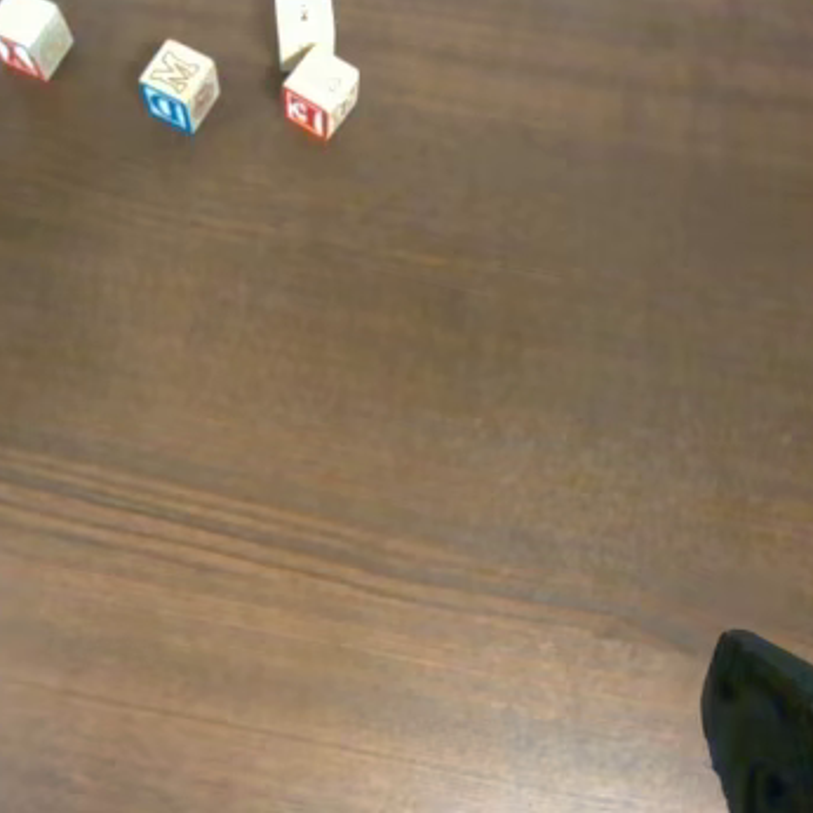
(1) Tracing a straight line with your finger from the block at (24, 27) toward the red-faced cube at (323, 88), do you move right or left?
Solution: Right
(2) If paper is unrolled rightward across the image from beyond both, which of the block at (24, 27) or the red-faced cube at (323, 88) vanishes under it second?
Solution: The red-faced cube
